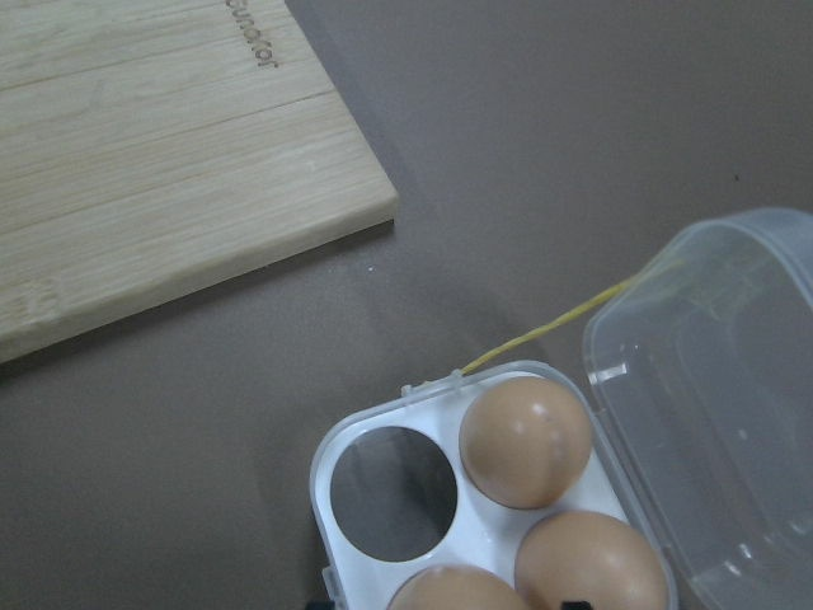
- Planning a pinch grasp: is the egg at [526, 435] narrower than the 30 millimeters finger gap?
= No
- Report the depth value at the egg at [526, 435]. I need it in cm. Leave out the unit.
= 18.0
